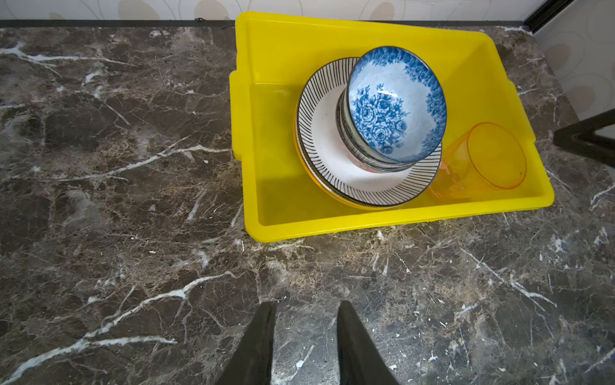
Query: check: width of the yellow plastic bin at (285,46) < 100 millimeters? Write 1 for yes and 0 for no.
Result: 0
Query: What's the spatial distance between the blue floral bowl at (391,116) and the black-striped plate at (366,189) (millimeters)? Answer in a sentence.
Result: The direct distance between the blue floral bowl at (391,116) and the black-striped plate at (366,189) works out to 90 millimeters.
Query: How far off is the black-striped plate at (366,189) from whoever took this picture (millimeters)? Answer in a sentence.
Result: From the viewpoint of this photo, the black-striped plate at (366,189) is 286 millimeters away.
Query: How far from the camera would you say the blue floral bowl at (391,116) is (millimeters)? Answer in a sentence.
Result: The z-distance from the camera to the blue floral bowl at (391,116) is 273 millimeters.
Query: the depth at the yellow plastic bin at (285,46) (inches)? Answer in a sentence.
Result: The camera sees the yellow plastic bin at (285,46) at a depth of 11.1 inches.
